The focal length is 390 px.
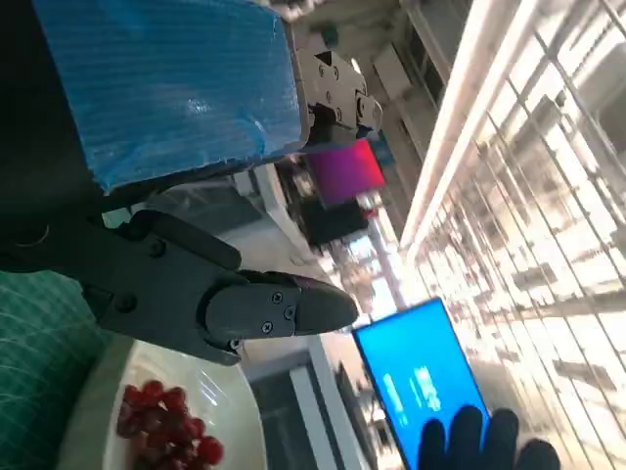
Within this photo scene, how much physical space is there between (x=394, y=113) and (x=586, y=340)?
11.384ft

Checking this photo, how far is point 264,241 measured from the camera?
6.807 feet

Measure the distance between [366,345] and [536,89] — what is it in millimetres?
3082

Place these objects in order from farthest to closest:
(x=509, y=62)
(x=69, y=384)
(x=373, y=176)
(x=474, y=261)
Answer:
(x=474, y=261), (x=509, y=62), (x=373, y=176), (x=69, y=384)

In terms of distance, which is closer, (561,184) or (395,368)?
(395,368)

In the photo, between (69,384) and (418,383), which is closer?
(69,384)

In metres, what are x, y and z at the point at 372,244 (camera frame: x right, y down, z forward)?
(0.847, 0.096, 5.387)

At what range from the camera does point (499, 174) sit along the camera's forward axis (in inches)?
171.49

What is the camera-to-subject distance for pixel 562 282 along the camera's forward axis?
400.1 centimetres

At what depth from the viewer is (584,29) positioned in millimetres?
2639

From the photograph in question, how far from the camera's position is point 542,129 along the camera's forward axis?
342.2 centimetres

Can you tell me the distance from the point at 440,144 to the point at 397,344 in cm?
369.1

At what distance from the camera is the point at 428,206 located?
5.512 metres

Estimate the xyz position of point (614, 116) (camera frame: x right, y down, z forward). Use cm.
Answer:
(211.1, -84.5, 264.6)

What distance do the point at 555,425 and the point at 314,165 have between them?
15.276 feet

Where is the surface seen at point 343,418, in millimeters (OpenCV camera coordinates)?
(112, 631, 1331)

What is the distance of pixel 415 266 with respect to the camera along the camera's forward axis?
5.520m

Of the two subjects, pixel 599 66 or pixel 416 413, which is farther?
pixel 599 66

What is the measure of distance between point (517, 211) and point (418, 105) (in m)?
1.849

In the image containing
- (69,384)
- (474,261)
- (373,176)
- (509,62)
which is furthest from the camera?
(474,261)

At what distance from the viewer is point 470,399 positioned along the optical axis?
1316 mm

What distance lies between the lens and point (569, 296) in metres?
3.927

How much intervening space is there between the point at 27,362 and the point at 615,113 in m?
3.439
